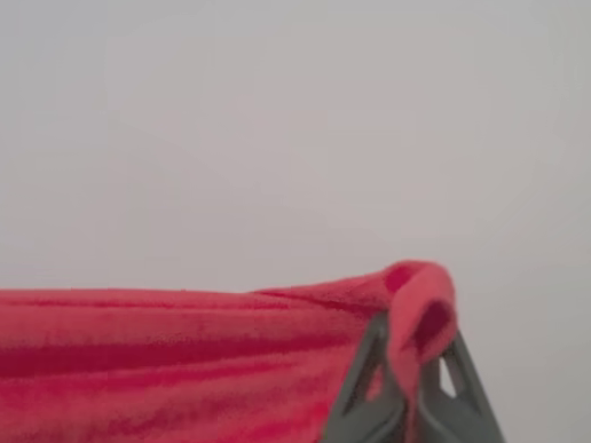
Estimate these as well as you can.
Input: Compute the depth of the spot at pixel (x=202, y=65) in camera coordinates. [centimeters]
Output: Looks like 42.2 centimeters.
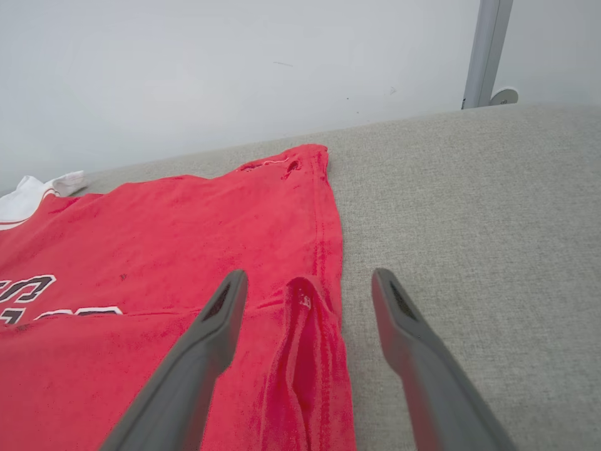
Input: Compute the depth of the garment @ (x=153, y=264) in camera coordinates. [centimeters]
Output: Looks like 23.7 centimeters.
